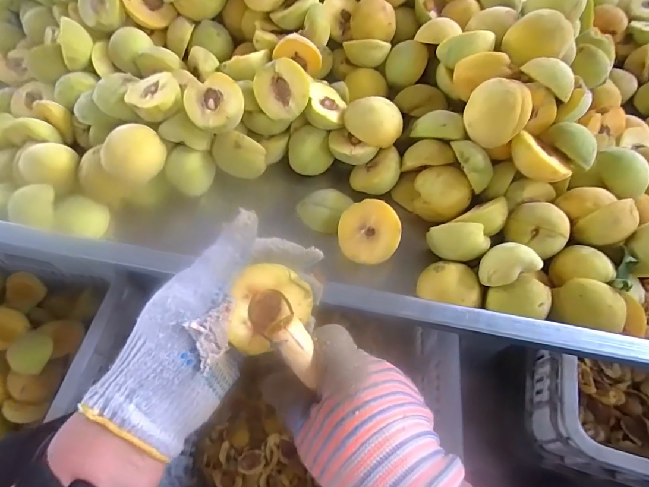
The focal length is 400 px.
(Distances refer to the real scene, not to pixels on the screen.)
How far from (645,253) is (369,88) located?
0.344 meters

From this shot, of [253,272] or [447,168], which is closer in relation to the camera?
[253,272]

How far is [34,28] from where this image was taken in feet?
1.851

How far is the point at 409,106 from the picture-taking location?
1.550 ft

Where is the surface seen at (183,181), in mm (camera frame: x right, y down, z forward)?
(-159, -70, 449)

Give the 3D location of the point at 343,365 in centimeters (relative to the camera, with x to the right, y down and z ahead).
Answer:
(1.1, 7.3, 23.6)

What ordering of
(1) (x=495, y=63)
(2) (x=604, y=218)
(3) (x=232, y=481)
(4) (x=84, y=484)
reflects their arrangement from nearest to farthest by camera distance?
(4) (x=84, y=484), (2) (x=604, y=218), (1) (x=495, y=63), (3) (x=232, y=481)

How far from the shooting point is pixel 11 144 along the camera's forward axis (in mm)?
478

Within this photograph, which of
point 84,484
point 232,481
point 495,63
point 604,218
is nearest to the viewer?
point 84,484

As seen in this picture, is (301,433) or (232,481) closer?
(301,433)

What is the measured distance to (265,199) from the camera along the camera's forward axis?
0.501 metres

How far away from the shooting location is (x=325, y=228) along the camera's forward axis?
0.439 m

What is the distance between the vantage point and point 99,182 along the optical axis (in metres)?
0.431

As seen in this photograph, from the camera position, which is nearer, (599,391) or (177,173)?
(177,173)

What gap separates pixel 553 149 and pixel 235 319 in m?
0.373

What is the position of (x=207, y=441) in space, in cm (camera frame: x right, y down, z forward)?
(-17.0, 28.8, 57.7)

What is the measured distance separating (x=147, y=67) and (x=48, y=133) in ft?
0.451

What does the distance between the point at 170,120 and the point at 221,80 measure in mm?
73

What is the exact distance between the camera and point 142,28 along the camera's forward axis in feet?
1.713

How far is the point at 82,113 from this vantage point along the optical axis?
45.8cm

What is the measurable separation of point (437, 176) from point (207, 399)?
1.023ft

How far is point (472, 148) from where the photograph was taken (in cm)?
40.7

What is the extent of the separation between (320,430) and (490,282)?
230 mm
